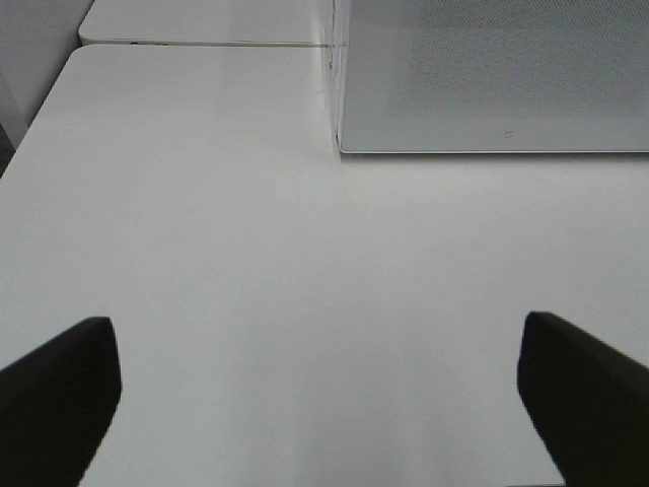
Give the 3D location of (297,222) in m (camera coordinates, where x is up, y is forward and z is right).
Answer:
(-0.001, 0.487, -0.024)

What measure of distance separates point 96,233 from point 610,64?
50.2 cm

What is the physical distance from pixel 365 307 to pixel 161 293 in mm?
175

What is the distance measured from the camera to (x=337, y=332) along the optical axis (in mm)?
410

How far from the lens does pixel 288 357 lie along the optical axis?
395mm

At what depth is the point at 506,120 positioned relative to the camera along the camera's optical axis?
1.667 feet

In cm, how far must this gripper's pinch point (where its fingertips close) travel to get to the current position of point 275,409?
27.1

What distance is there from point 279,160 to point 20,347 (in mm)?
292

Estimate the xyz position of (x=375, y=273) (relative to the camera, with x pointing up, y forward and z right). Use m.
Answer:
(-0.047, 0.449, 0.048)

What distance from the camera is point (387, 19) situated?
42.1cm

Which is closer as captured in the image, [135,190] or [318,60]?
[135,190]

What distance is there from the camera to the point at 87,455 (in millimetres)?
107

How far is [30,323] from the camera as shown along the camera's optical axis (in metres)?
0.410

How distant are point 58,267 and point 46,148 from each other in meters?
0.171

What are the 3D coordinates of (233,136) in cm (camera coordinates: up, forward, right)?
(9.7, 57.0, -10.1)

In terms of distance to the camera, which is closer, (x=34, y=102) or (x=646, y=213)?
(x=646, y=213)

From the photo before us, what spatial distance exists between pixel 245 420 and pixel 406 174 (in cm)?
29.7

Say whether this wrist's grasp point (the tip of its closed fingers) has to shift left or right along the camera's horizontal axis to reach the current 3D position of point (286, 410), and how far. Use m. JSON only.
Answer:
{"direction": "left", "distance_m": 0.026}

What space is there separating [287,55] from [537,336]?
63.0 centimetres

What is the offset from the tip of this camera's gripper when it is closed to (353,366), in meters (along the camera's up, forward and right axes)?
(-0.082, 0.271, 0.024)

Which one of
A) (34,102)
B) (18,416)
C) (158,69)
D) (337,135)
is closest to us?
(18,416)

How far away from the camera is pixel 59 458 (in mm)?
95

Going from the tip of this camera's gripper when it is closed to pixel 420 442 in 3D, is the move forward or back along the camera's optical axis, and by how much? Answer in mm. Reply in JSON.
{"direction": "forward", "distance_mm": 235}

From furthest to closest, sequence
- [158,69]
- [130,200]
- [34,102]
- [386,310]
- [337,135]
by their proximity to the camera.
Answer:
[158,69] > [34,102] > [337,135] > [130,200] > [386,310]

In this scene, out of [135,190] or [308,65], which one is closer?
[135,190]

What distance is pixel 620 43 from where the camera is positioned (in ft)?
1.473

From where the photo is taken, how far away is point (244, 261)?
455mm
